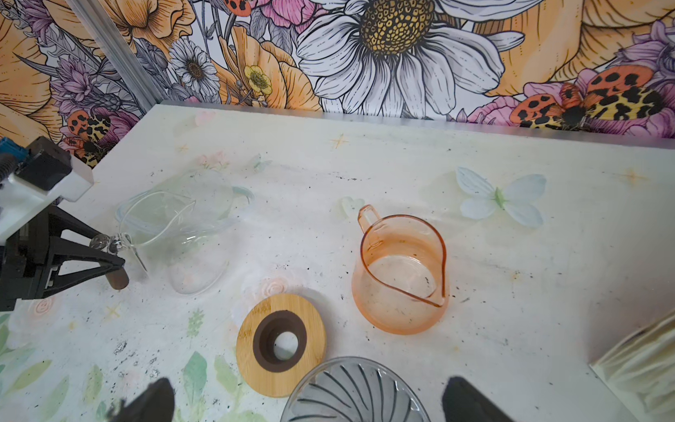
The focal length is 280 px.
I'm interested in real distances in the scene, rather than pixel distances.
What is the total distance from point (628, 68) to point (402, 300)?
0.376 meters

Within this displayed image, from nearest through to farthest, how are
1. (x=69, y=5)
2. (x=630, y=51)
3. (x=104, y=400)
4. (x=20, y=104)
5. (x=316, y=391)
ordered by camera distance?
(x=316, y=391)
(x=104, y=400)
(x=630, y=51)
(x=20, y=104)
(x=69, y=5)

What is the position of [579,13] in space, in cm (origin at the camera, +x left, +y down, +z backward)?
(-26.8, -20.6, -36.1)

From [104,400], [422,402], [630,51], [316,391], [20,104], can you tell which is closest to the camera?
[316,391]

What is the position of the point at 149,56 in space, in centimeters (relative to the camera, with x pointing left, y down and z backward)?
(44.9, -34.2, -63.8)

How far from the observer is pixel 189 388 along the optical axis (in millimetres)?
285

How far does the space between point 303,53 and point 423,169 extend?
0.287 meters

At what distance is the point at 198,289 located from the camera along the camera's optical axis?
14.04 inches

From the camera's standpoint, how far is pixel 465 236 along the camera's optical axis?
13.98 inches

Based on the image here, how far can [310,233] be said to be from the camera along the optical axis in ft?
1.269

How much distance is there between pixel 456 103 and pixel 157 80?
700 millimetres

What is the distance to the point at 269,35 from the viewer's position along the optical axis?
19.65 inches

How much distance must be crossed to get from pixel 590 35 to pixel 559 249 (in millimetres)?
238

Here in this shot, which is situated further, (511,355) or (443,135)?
(443,135)

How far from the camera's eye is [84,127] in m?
0.592

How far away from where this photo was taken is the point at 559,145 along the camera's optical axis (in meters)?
0.418

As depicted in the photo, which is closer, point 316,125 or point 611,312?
point 611,312

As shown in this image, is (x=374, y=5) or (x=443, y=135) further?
(x=443, y=135)

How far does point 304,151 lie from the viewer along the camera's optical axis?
49.1 centimetres

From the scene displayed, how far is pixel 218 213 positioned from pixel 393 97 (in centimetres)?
35.3

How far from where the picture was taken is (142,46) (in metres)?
0.622

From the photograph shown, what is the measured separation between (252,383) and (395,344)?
0.154 meters

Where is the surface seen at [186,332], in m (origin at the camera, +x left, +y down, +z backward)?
(0.194, 0.145, -0.323)
